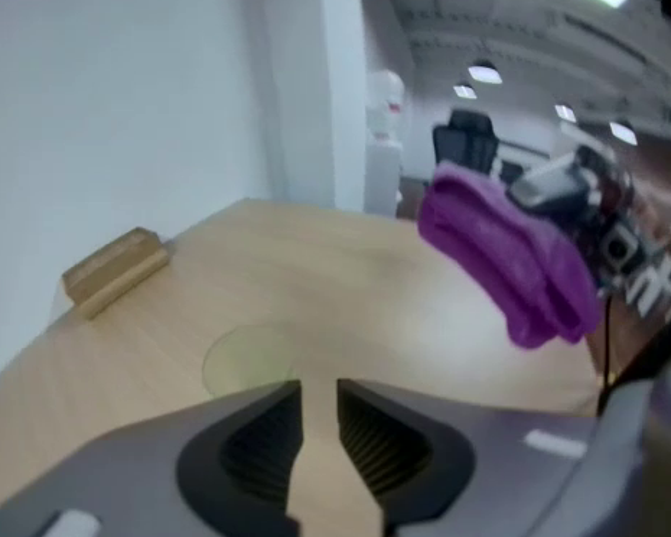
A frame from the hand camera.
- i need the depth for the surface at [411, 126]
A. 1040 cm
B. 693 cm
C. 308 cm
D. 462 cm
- C
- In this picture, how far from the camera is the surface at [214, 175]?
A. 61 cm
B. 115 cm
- A
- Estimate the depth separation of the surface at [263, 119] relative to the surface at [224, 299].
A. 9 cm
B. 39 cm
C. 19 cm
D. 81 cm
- B
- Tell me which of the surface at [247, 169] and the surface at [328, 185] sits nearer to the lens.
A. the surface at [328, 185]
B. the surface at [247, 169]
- B
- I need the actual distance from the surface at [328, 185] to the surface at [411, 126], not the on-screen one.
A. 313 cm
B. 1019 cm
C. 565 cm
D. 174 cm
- A
